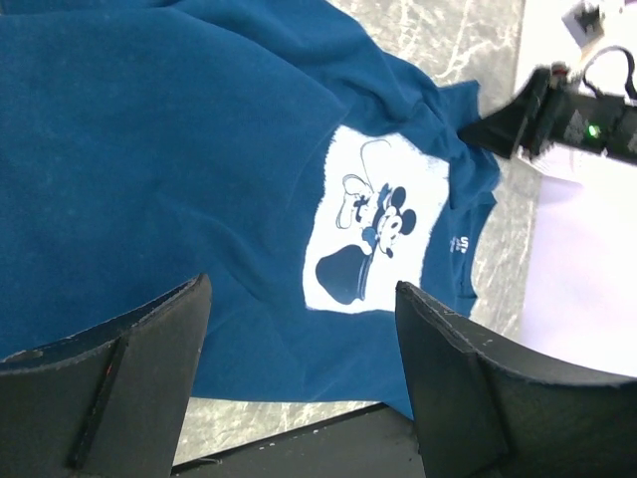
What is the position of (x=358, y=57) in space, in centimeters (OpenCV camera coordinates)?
(3.6, -15.8, 33.2)

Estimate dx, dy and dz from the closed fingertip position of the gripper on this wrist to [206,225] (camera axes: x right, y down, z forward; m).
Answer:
(-0.068, -0.028, 0.111)

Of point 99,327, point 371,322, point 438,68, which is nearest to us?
point 99,327

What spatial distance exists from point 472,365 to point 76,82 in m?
0.228

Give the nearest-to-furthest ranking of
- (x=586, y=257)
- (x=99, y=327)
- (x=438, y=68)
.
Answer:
(x=99, y=327) < (x=438, y=68) < (x=586, y=257)

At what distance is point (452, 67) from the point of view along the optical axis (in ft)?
1.557

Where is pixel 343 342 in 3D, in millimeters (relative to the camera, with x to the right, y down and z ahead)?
(26, 97, 376)

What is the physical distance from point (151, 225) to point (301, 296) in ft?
0.463

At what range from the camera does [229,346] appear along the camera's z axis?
0.939 feet

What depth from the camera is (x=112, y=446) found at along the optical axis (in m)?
0.080

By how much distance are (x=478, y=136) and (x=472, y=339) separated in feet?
1.438

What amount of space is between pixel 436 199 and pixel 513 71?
292 millimetres

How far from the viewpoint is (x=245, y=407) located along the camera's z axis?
1.016 feet

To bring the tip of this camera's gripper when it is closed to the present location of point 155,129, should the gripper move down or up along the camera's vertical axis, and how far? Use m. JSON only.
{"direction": "up", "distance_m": 0.085}

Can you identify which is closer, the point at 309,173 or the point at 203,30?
the point at 203,30

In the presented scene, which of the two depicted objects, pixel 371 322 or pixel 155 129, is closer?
pixel 155 129

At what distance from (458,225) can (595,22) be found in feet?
0.835

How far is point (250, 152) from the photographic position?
280 millimetres

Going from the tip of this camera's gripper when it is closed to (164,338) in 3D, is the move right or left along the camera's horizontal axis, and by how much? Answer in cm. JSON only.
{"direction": "left", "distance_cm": 3.5}

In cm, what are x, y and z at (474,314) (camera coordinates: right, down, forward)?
(24.1, 11.1, 59.6)

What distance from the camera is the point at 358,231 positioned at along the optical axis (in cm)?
38.1

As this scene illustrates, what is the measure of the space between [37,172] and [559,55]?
0.656m

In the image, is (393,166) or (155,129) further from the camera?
(393,166)

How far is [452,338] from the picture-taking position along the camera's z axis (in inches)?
3.54

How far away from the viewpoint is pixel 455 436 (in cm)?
8.4

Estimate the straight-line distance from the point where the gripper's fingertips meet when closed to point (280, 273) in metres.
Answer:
0.164

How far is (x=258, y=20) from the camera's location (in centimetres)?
26.9
